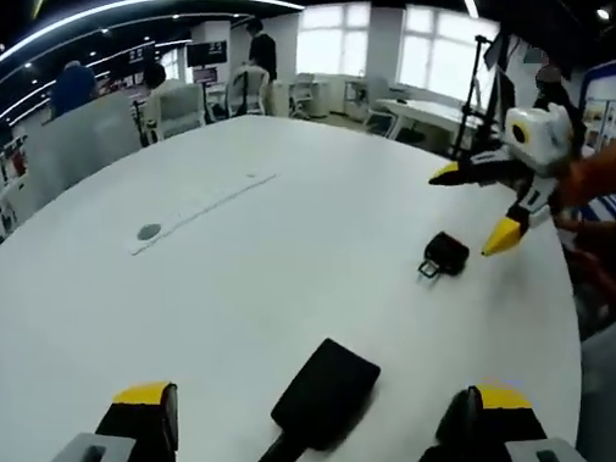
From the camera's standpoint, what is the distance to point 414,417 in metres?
0.150

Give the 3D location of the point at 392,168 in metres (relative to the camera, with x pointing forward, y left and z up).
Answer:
(0.550, -0.187, 0.144)

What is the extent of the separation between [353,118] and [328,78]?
3.037ft

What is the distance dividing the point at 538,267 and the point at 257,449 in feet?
1.514

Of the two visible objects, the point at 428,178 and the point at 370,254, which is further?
the point at 428,178

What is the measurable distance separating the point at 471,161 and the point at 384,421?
0.306 m

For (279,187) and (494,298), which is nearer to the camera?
(494,298)

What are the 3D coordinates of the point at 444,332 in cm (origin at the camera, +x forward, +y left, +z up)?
(21.6, -13.6, -9.7)

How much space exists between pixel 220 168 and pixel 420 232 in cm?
41.6

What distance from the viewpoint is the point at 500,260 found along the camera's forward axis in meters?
0.307

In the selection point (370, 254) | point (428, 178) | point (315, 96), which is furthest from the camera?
point (315, 96)

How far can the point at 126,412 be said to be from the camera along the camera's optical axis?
5.6 centimetres

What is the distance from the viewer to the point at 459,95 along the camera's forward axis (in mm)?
3041

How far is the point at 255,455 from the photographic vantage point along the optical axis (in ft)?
0.420

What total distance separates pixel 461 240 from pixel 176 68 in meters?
5.250

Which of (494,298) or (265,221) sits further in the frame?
(265,221)

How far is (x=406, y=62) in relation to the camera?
3274 mm

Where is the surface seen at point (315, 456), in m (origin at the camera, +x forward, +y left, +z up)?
(0.129, -0.003, -0.156)

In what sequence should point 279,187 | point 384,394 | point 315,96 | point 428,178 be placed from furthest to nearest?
point 315,96
point 428,178
point 279,187
point 384,394

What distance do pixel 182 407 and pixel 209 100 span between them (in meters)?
3.365

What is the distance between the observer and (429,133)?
2315mm

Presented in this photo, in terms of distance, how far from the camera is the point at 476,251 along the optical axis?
0.321 meters

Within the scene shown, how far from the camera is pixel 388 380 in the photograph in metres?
0.179
